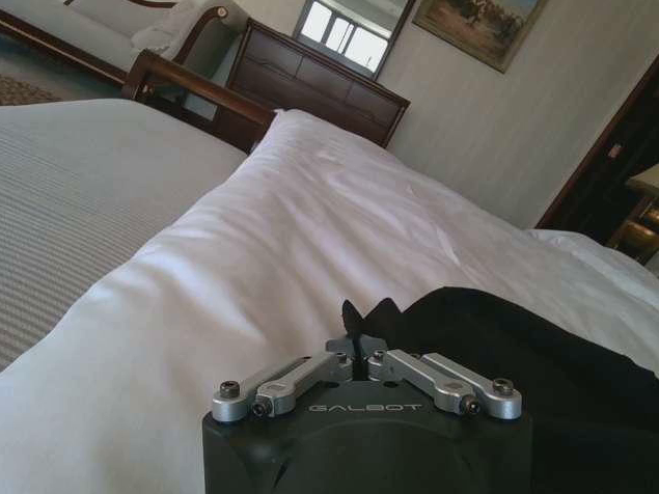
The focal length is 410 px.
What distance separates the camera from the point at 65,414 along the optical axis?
0.443 feet

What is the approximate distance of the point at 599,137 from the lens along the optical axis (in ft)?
10.512

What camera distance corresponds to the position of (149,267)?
25.0 centimetres

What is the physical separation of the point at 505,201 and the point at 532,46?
3.896 ft

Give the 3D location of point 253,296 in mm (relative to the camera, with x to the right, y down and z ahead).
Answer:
(-46, 30, 247)

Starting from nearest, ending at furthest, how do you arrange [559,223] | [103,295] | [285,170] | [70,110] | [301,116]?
[103,295] → [285,170] → [70,110] → [301,116] → [559,223]

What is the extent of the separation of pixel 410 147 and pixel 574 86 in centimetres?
131.3

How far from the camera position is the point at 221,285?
0.796 feet

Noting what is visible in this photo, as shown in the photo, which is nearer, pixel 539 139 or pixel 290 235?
pixel 290 235

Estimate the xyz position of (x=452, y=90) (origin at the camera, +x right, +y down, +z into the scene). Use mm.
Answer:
(947, -1198, 3136)

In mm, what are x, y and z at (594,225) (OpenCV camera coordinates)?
(2137, -172, 3273)

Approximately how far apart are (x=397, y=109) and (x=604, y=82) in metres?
1.722

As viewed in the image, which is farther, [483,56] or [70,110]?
[483,56]

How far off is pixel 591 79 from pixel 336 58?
6.377 feet

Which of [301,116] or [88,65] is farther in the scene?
[88,65]

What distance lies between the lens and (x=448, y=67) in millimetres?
3078

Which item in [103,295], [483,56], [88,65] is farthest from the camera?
[483,56]

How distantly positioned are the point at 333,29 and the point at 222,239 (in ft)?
10.115

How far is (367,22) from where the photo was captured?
2.936m

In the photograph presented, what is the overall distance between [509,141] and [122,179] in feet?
10.524

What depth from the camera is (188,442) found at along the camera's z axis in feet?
0.458

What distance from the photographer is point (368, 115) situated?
2.746 meters

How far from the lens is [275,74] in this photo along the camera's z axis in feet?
8.705
